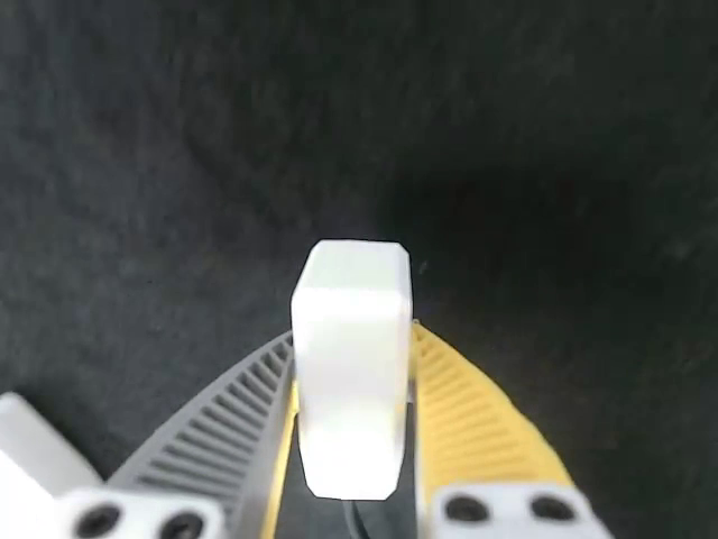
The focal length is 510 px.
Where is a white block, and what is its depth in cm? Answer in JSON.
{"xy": [350, 372], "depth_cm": 10.2}
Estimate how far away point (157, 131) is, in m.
0.129
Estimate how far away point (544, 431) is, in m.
0.147
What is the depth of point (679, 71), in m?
0.114
